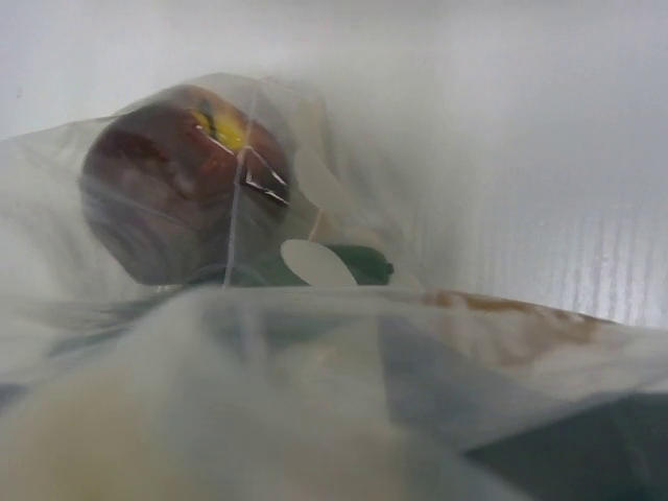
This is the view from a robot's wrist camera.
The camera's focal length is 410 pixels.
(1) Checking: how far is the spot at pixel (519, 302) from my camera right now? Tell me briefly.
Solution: Approximately 16.4cm.
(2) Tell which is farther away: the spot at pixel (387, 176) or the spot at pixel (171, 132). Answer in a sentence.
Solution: That would be the spot at pixel (387, 176).
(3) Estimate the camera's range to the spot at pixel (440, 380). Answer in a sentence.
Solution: It's roughly 8.1cm from the lens.
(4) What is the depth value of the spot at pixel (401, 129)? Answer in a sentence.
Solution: I'd say 17.9cm.
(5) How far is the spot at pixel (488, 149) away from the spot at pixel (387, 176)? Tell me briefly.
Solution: Looks like 4.3cm.
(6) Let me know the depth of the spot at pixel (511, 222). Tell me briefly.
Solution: Roughly 16.5cm from the viewpoint.
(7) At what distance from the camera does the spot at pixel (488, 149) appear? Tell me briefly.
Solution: Estimated at 16.7cm.
